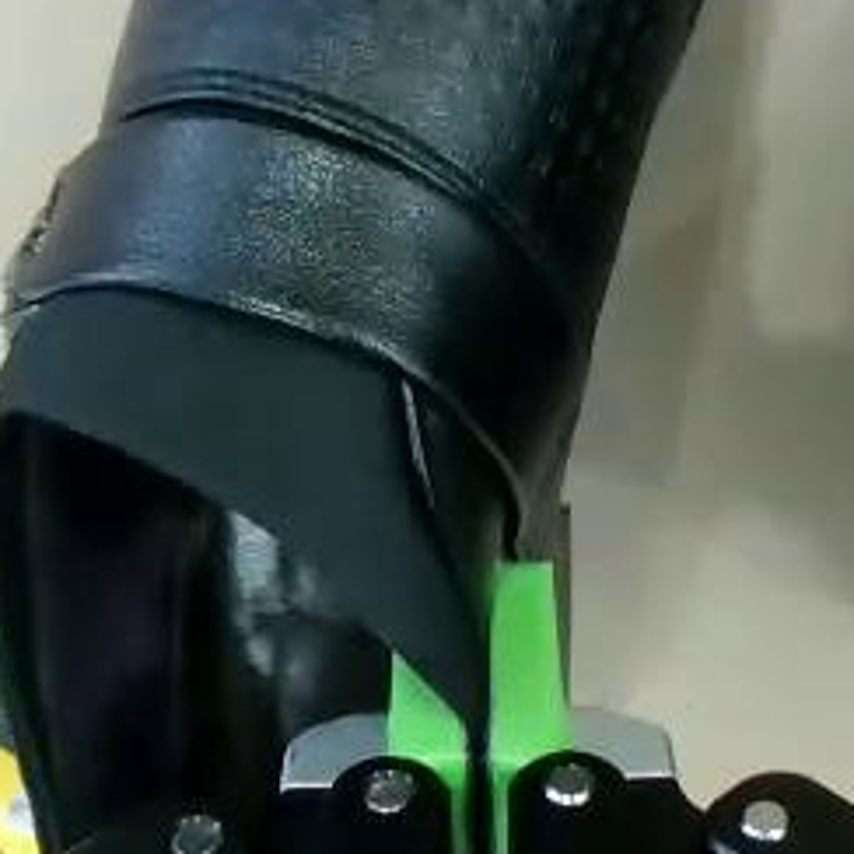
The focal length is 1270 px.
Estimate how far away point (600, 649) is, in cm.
26.3
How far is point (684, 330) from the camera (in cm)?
23.9
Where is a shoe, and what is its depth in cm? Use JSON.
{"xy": [271, 439], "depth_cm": 11.8}
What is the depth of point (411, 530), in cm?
11.7
